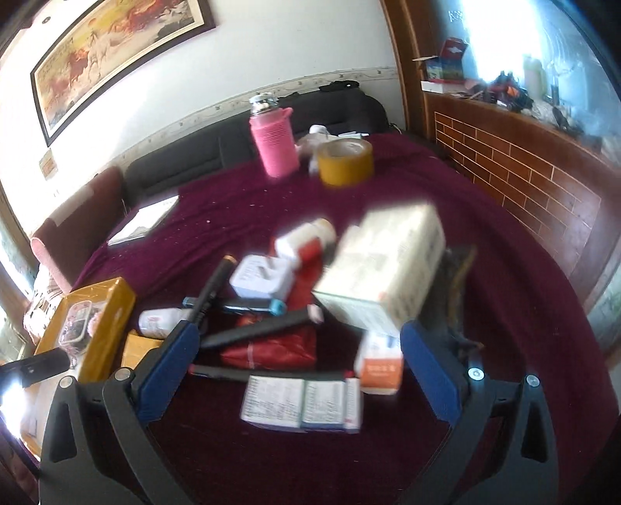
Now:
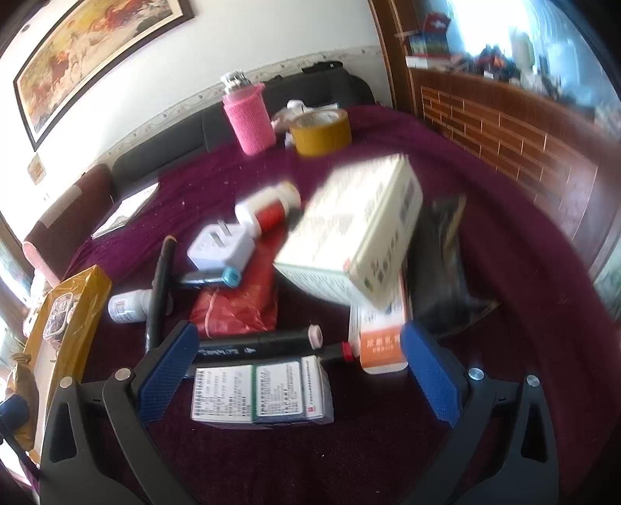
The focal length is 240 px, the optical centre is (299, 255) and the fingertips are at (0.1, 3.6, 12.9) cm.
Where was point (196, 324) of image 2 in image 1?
[239, 347]
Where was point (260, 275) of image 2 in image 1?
[301, 305]
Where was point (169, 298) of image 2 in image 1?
[205, 319]
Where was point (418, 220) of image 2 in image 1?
[438, 261]
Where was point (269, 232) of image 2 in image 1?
[307, 265]
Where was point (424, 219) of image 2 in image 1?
[442, 260]
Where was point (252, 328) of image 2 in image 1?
[294, 353]
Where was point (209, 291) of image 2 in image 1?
[251, 317]
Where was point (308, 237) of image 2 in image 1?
[346, 271]
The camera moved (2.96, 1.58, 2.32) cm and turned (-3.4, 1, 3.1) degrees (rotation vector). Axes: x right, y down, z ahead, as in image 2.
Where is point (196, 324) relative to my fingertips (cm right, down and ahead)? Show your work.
Same point in image 1: (239, 347)
Lens distortion: too large to triangulate
Depth ≈ 16.7 cm
Right of the camera ≈ -7.9 cm
Down from the camera ≈ 5.3 cm
From the fingertips = (right, down, depth) − fingertips = (-7.9, 5.3, 16.7) − (0.1, 3.6, 12.9) = (-8.0, 1.7, 3.8) cm
Would the fingertips close on that exact spot? no
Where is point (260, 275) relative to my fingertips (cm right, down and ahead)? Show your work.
Same point in image 1: (301, 305)
Lens distortion: small
Corrected for the turn = (301, 305) rotated by (3.4, -1, -3.1) degrees = (299, 290)
Disparity in x = 299 − 260 = 39 px
Pixels from centre = 299 − 299 = 0 px
Depth = (focal length × move right − pixels from centre × move ahead) ÷ disparity = (240 × 2.96 − 0 × 2.32) ÷ 39 = (710.4 − 0) ÷ 39 = 710.4 ÷ 39 = 18.2 cm
Right of the camera = (x − centre x) × depth ÷ focal length = (260 − 299) × 18.2 ÷ 240 = -3.0 cm
Down from the camera = (y − centre y) × depth ÷ focal length = (275 − 255) × 18.2 ÷ 240 = 1.5 cm
From the fingertips = (right, down, depth) − fingertips = (-3.0, 1.5, 18.2) − (0.1, 3.6, 12.9) = (-3.1, -2.1, 5.3) cm
Would the fingertips close on that exact spot? no
